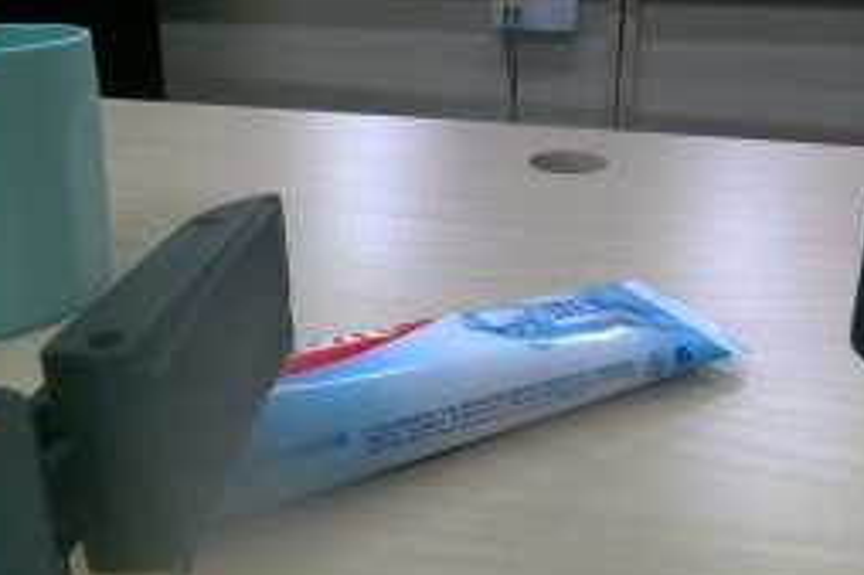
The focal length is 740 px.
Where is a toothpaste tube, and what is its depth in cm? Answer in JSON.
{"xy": [396, 392], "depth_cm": 19.1}
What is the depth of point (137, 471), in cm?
6.4
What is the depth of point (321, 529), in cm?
17.8
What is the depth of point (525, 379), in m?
0.207
